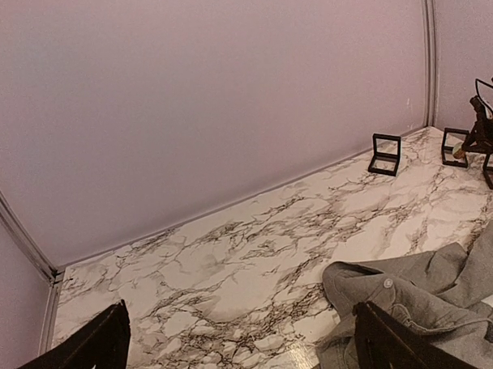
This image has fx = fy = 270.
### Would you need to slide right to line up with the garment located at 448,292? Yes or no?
Yes.

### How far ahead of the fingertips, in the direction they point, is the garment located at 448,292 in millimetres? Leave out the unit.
124

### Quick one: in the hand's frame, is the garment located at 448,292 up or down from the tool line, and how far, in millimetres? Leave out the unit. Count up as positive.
-167

